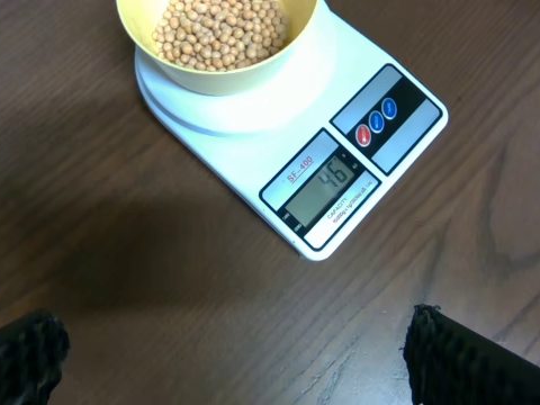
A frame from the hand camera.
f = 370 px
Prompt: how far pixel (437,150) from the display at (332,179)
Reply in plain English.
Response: Looks like 9.1 cm.

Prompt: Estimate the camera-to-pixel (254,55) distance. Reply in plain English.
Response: The depth is 23.2 cm.

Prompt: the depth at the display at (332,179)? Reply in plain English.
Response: Looks like 25.2 cm.

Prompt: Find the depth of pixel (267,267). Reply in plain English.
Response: Pixel (267,267) sits about 24.8 cm away.

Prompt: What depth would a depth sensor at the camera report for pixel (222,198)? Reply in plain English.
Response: Roughly 25.8 cm from the viewpoint.

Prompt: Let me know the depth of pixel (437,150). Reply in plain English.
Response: Roughly 28.3 cm from the viewpoint.

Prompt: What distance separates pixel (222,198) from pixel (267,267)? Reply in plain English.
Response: I'd say 5.7 cm.

